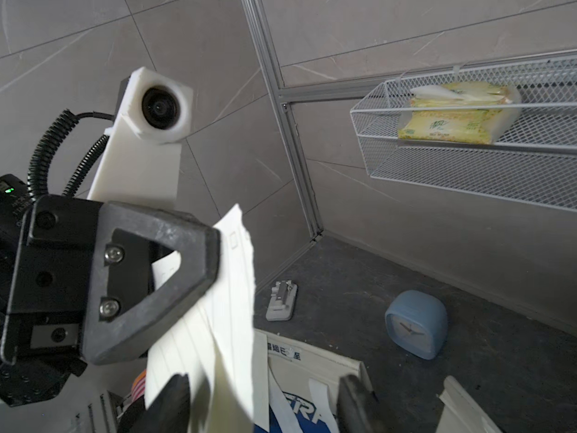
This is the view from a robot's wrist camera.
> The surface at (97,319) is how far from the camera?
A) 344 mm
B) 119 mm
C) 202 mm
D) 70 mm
B
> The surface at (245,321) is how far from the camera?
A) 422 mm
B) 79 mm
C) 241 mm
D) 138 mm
B
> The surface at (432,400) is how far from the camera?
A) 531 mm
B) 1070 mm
A
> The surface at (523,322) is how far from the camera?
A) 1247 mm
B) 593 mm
B
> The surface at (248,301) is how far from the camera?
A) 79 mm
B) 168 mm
A
